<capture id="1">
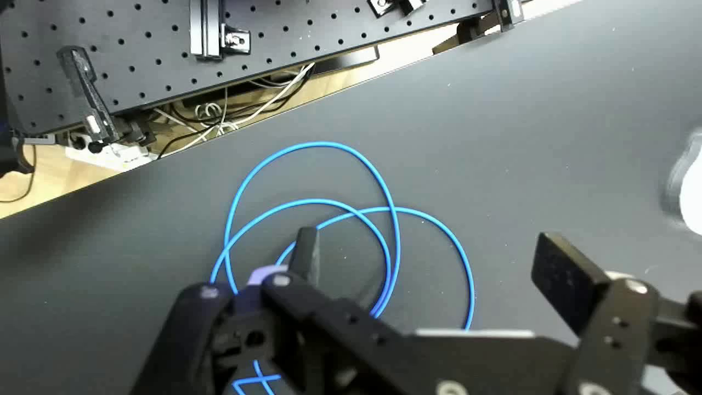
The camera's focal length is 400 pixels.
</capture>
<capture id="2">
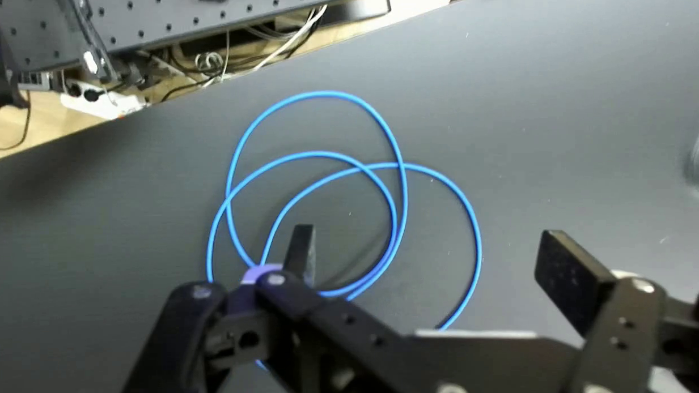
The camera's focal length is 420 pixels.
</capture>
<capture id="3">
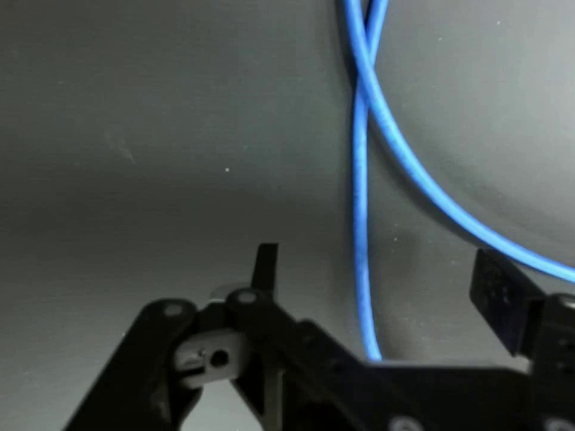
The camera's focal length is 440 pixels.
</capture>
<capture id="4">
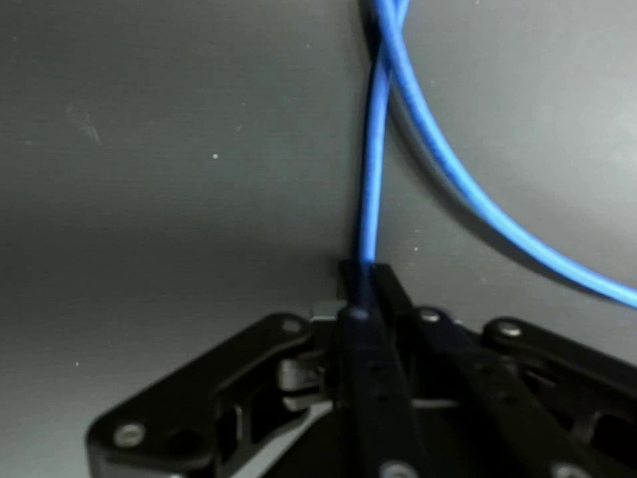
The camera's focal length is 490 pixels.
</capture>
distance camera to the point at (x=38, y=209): 157 mm
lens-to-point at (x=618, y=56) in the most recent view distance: 164 mm
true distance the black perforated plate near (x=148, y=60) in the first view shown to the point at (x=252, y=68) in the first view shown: 115 mm
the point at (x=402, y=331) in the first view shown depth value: 598 mm
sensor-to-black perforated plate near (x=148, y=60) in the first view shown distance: 457 mm
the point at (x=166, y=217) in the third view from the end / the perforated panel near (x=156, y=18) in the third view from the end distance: 231 mm
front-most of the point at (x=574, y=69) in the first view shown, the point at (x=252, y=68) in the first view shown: the point at (x=252, y=68) in the first view shown
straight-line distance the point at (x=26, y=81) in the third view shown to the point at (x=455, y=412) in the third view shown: 178 mm
